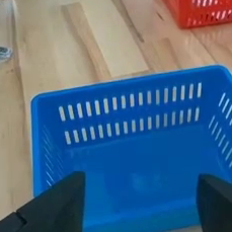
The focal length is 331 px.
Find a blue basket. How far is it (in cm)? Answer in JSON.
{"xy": [149, 151], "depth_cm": 27.6}
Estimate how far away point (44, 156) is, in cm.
21.7
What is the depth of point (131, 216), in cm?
17.8
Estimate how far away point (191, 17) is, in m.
0.388
